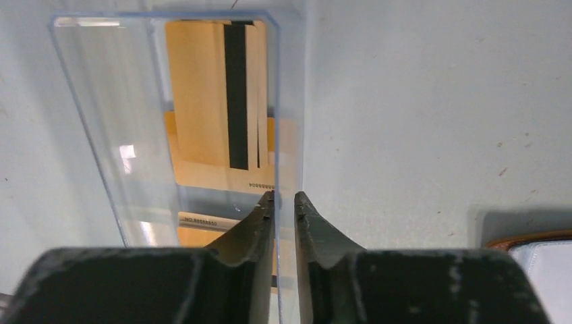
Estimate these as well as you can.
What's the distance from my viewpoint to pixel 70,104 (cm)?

approx. 20.6cm

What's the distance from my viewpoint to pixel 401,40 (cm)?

approx. 14.6cm

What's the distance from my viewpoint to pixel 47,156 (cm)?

approx. 23.4cm

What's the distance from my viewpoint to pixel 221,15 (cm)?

approx. 15.8cm

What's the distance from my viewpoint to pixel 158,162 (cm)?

approx. 21.3cm

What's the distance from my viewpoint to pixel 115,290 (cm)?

approx. 3.1cm

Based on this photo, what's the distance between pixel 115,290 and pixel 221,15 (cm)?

approx. 15.9cm

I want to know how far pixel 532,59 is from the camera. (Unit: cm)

approx. 13.9cm

